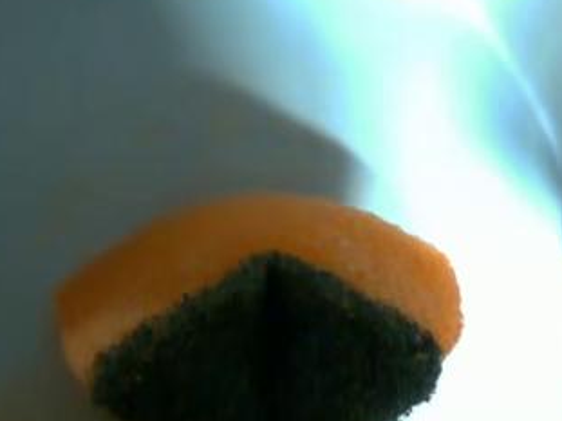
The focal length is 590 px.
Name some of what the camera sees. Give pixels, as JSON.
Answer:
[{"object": "sponge", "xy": [286, 279]}]

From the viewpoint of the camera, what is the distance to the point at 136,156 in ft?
0.301

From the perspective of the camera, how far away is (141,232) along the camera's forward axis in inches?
3.61

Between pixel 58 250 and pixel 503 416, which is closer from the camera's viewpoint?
pixel 58 250

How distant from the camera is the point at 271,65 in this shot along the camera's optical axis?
0.335ft

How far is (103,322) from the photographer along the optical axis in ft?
0.284

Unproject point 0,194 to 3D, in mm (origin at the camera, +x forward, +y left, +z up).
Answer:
(84, 41, 2)

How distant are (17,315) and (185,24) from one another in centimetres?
5.2

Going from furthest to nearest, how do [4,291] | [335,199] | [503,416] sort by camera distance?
1. [503,416]
2. [335,199]
3. [4,291]

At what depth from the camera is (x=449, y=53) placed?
0.383 ft

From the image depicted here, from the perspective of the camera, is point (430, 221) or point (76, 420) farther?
point (430, 221)

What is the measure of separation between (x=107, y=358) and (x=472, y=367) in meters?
0.077

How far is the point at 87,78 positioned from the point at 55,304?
3.5cm

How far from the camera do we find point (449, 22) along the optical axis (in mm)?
116

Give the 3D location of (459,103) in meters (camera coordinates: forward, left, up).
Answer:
(0.119, -0.036, 0.022)

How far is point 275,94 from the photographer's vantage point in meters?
0.103

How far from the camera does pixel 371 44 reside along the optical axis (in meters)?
0.109

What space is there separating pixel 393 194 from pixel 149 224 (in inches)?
1.89
